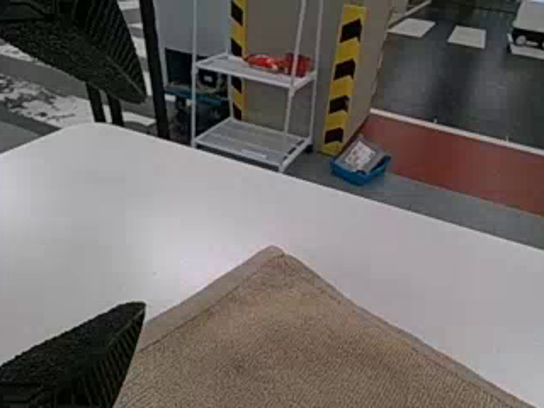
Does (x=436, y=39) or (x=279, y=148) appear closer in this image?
(x=279, y=148)

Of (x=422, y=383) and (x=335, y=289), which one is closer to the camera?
(x=422, y=383)

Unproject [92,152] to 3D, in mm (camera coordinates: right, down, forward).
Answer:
(-200, -58, 424)

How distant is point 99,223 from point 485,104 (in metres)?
3.572

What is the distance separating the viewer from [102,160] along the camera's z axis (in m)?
0.410

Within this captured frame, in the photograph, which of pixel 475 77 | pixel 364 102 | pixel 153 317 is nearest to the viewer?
pixel 153 317

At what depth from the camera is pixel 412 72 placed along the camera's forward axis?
12.362 feet

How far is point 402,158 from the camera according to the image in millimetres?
2177

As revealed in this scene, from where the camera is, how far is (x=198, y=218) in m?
0.336

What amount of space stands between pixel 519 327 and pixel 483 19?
31.522 ft

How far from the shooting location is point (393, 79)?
3.537 metres

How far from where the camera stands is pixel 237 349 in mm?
228

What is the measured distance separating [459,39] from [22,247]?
659.9 centimetres

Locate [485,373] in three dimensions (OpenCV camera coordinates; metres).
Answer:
(0.135, 0.107, 0.224)

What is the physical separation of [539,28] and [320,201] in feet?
22.534

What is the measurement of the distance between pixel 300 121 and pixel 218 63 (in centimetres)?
55.1

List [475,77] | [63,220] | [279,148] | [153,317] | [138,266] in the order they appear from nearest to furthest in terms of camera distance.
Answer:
1. [153,317]
2. [138,266]
3. [63,220]
4. [279,148]
5. [475,77]

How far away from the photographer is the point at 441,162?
7.146 feet

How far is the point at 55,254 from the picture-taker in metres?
0.292

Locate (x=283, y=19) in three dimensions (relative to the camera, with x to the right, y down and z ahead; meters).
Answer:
(0.060, -0.956, 1.894)

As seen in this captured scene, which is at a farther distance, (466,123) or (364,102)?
(466,123)

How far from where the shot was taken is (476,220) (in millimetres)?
1708

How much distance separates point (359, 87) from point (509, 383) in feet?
6.969
